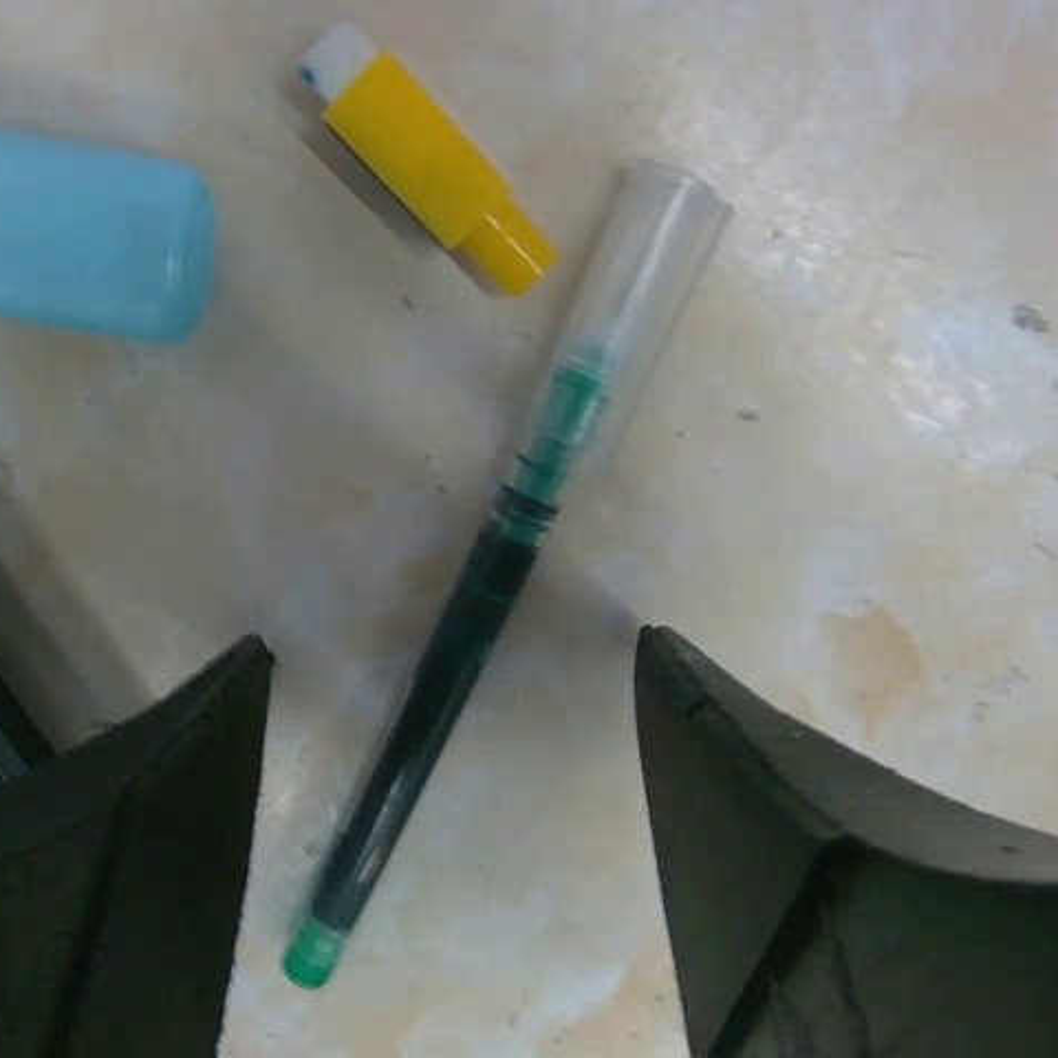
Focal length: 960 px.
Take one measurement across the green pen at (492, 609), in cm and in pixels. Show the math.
Physical span ≈ 14.2 cm
Edges: (329, 977), (686, 173)
Apparent span = √((686 − 329)² + (977 − 173)²) = 880 px
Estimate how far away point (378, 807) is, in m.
0.15
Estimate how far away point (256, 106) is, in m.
0.13
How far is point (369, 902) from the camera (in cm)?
16.7
